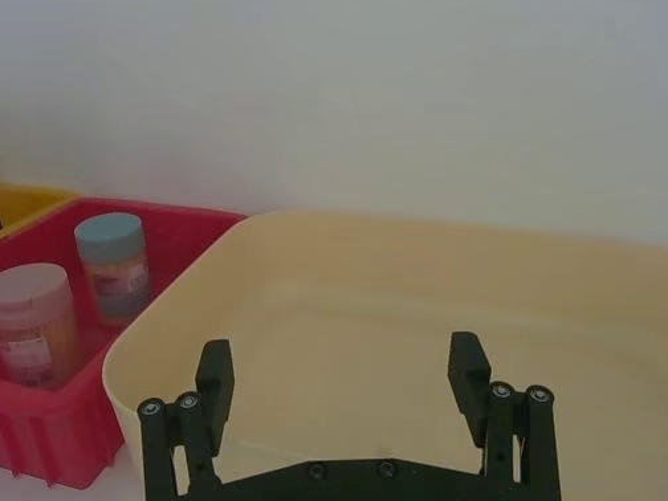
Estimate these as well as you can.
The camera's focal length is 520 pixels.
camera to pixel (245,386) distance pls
Estimated at 36.2 cm.

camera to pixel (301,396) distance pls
Estimated at 35.0 cm.

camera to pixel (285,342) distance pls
Estimated at 39.9 cm.

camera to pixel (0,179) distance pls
Estimated at 51.6 cm.

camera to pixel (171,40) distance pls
Estimated at 40.8 cm.

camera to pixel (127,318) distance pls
Estimated at 40.8 cm.

